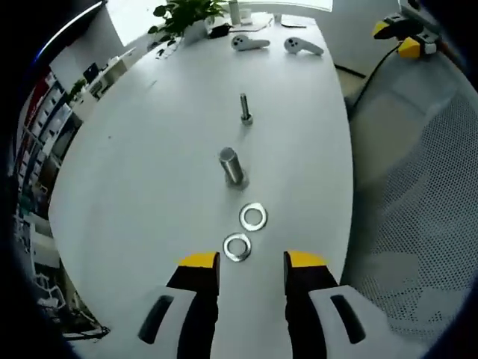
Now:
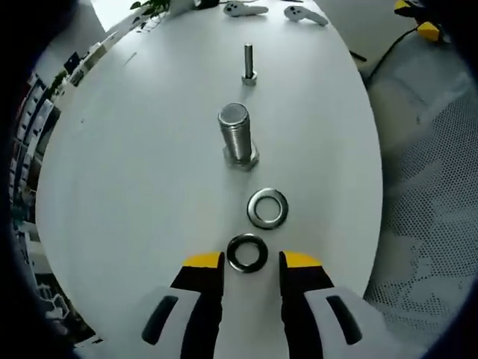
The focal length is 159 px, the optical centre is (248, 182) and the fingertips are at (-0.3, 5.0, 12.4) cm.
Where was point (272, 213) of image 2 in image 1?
[256, 220]
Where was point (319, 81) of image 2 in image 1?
[305, 116]
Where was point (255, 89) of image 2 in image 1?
[251, 127]
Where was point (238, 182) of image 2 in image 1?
[234, 198]
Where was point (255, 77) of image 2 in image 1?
[251, 118]
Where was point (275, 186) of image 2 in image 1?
[261, 201]
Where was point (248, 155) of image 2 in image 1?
[240, 180]
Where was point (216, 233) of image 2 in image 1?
[211, 235]
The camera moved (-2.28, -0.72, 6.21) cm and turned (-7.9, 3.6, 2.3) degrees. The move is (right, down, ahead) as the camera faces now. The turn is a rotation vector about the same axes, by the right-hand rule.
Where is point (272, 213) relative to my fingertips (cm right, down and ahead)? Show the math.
In image 1: (256, 220)
Lens distortion: small
Corrected for the turn = (256, 220) rotated by (7.9, -3.6, -2.3) degrees = (247, 197)
Parallax in x = 247 - 272 = -25 px
Pixels from centre = 247 - 248 = -1 px
Depth = (focal length * move right - pixels from centre * move ahead) / parallax = (159 * (-2.28) - (-1) * 6.21) / (-25) = (-362.52 - (-6.21)) / (-25) = -356.31 / (-25) = 14.3 cm
Right of the camera = (x - centre x) * depth / focal length = (272 - 248) * 14.3 / 159 = 2.2 cm
Down from the camera = (y - centre y) * depth / focal length = (213 - 182) * 14.3 / 159 = 2.8 cm
From the fingertips = (right, down, depth) - fingertips = (2.2, 2.8, 14.3) - (-0.3, 5.0, 12.4) = (2.5, -2.2, 1.9) cm
If I closed now, would that point be between the fingertips? no
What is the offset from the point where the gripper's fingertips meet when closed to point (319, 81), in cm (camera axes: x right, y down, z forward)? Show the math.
In image 1: (305, 116)
Lens distortion: too large to triangulate
Depth ≈ 18.2 cm
Right of the camera ≈ 10.4 cm
Down from the camera ≈ -14.9 cm
From the fingertips = (right, down, depth) - fingertips = (10.4, -14.9, 18.2) - (-0.3, 5.0, 12.4) = (10.7, -19.9, 5.8) cm
If I closed now, would that point be between the fingertips? no
